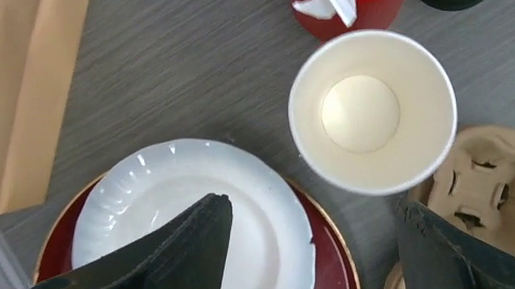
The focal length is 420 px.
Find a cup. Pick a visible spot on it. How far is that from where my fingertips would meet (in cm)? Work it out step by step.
Where the fingertips would meet: at (311, 202), depth ≈ 14.9 cm
Cup: at (374, 102), depth ≈ 26.5 cm
Forward = object depth − fingertip depth = 26.5 − 14.9 = 11.6 cm
Right of the fingertips ≈ 3.7 cm
Down from the fingertips ≈ -4.8 cm
Total distance = √(forward² + right² + down²) = √(11.6² + 3.7² + (-4.8)²) = 13.1 cm
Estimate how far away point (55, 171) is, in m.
0.40
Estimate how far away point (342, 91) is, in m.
0.27
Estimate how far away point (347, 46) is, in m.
0.23
